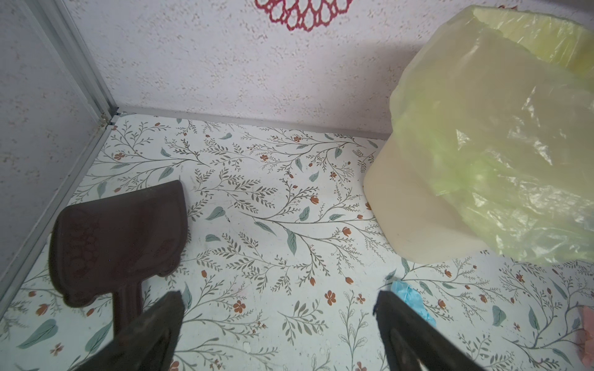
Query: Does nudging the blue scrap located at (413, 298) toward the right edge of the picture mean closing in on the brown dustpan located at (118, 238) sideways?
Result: No.
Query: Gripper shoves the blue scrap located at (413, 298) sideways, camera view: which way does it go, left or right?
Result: Right.
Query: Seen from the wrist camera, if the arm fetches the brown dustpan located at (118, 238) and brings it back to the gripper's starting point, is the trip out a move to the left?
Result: Yes.
